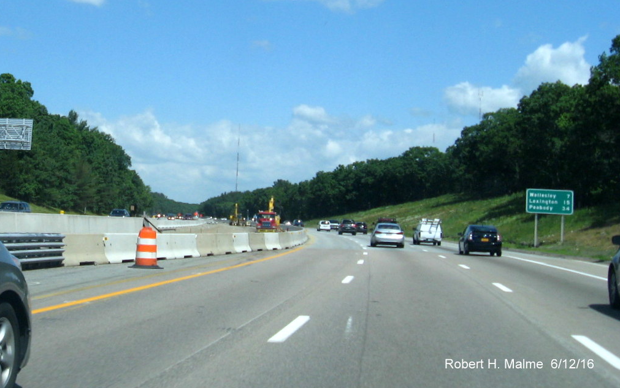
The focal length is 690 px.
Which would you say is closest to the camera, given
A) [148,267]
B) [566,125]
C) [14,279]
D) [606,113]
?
[14,279]

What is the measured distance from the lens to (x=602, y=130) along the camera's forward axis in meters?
59.8

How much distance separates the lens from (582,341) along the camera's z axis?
8.86 m

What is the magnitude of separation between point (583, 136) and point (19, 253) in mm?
57621

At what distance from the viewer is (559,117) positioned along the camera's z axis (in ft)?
260

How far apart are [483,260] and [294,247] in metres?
13.0

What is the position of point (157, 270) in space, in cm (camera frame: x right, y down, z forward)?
(-405, 204, 1846)

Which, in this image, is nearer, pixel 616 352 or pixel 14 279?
pixel 14 279

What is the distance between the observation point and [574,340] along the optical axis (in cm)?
895

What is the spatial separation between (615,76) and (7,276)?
57.3 metres

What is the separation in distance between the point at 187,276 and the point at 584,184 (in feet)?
217

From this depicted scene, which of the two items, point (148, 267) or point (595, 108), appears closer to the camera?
point (148, 267)

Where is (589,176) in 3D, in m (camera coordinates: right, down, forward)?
(29.14, -1.85, 72.15)

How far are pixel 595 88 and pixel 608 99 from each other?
1657mm

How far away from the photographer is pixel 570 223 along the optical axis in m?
57.6

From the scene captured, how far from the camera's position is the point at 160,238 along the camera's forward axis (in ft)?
74.9

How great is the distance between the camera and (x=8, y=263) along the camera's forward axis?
221 inches

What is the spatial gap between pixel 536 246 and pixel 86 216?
28.9 meters

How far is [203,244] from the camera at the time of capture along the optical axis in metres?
26.4

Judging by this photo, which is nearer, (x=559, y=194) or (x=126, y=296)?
(x=126, y=296)

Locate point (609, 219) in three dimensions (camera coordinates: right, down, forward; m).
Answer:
(23.43, 2.02, 54.19)

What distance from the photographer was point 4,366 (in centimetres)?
546

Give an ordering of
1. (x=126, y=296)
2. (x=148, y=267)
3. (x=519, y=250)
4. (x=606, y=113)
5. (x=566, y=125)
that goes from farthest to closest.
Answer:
(x=566, y=125), (x=606, y=113), (x=519, y=250), (x=148, y=267), (x=126, y=296)
